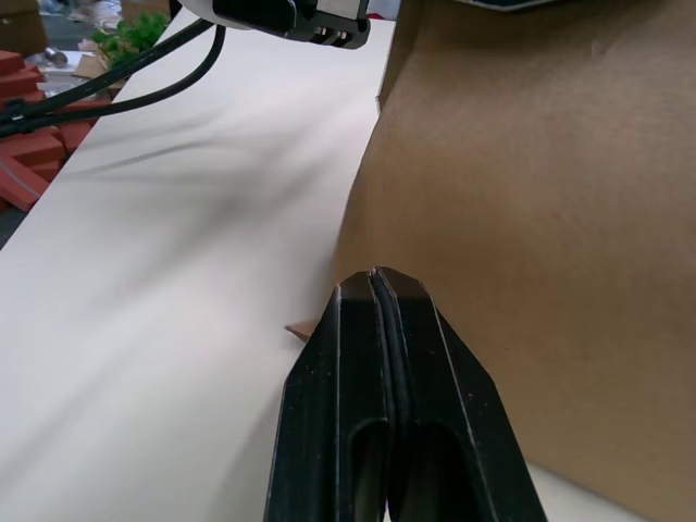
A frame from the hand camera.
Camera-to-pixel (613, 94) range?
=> 89 mm.
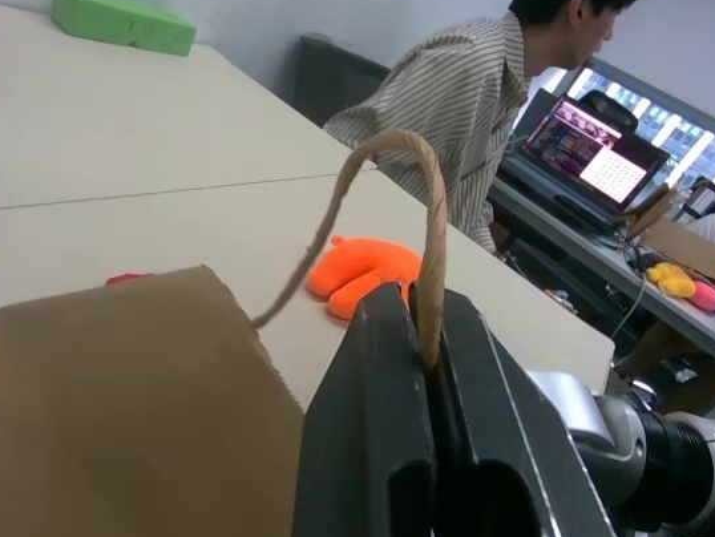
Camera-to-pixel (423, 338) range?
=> 71 mm.
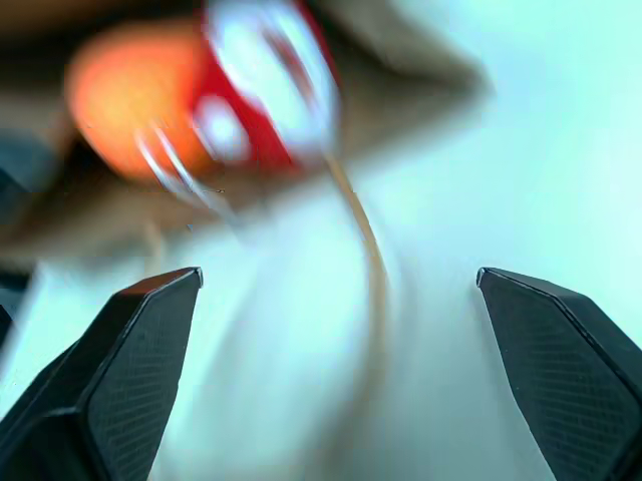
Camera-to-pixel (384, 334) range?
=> 113 mm.
